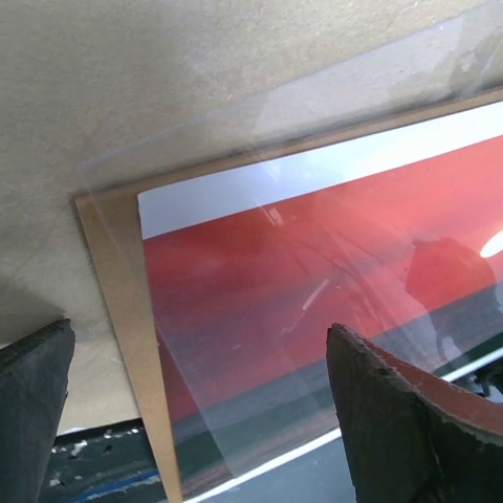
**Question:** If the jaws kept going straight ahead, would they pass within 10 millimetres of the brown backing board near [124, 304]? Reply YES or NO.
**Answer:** NO.

